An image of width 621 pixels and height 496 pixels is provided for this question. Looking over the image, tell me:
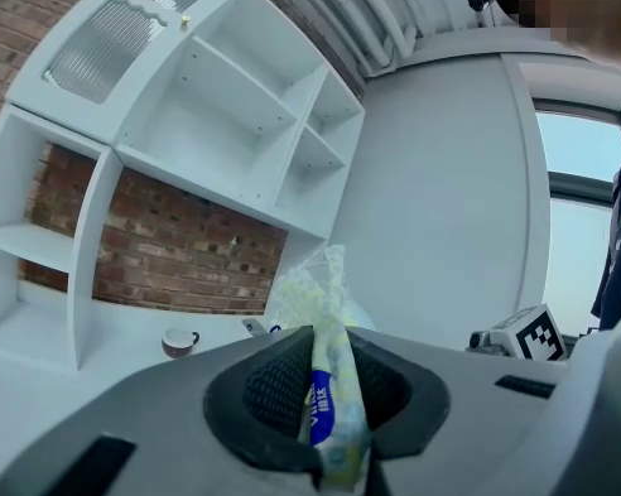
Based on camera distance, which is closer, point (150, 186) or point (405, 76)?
point (150, 186)

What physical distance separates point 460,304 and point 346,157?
0.80m

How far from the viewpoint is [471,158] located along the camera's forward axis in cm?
69.9

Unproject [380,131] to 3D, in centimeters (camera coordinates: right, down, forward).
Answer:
(45.6, -76.7, 108.3)

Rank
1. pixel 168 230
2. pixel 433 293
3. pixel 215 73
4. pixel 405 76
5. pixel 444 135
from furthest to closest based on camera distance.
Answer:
pixel 405 76
pixel 444 135
pixel 433 293
pixel 168 230
pixel 215 73

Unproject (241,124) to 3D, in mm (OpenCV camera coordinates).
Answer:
(-270, -470, 632)

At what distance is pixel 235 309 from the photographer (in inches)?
34.85

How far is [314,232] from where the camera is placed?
2.297 feet

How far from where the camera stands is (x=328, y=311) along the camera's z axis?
0.366ft

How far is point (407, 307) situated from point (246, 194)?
818mm

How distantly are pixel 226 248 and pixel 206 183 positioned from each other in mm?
431

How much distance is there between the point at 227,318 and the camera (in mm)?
771

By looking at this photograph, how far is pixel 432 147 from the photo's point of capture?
2.767 feet

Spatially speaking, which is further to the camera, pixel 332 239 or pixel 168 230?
pixel 332 239

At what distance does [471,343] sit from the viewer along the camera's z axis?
180mm

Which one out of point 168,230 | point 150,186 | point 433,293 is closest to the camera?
point 150,186

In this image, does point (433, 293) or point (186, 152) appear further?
point (433, 293)

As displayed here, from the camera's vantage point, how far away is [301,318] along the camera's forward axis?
4.89 inches

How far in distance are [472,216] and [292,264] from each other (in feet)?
2.75

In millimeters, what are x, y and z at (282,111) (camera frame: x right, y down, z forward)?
(-94, -426, 516)

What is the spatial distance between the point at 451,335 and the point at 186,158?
3.929 ft

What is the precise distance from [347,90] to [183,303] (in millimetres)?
1136

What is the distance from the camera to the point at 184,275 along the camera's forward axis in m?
0.69
